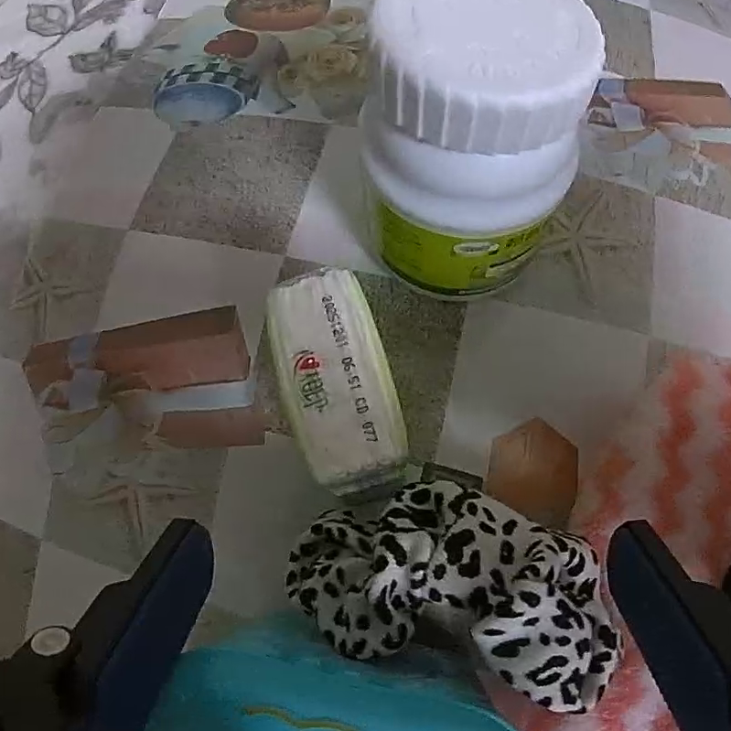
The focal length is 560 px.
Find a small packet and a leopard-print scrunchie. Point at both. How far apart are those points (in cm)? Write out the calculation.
Small packet: pixel (336, 388), depth ≈ 11.8 cm
Leopard-print scrunchie: pixel (455, 580), depth ≈ 11.4 cm
Gap in the image plane ≈ 4.8 cm
Depth gap = 11.8 − 11.4 = 0.4 cm
Distance = √(gap in the image plane² + depth gap²) = √(4.8² + 0.4²) = 4.8 cm
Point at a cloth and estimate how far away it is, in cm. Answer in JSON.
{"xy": [711, 470], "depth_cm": 13.3}
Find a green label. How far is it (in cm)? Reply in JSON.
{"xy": [460, 256], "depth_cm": 14.6}
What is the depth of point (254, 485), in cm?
17.5
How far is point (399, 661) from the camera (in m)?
0.106
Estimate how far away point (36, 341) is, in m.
0.186
